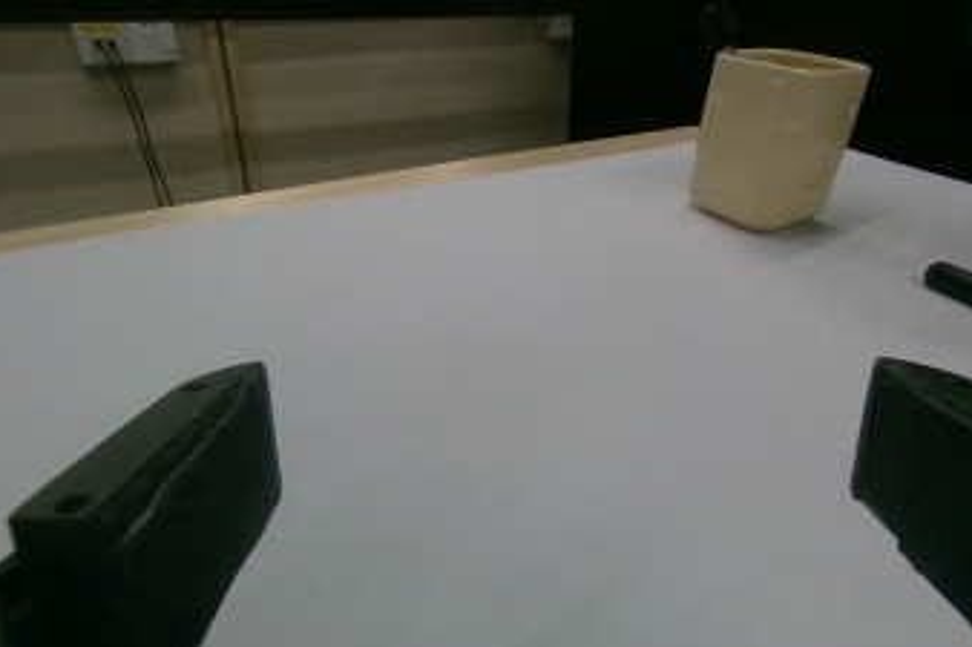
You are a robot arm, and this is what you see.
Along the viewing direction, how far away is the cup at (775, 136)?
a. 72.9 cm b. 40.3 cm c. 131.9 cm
b
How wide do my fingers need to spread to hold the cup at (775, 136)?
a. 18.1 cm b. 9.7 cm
b
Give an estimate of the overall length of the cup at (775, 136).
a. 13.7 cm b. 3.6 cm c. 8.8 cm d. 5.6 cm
a
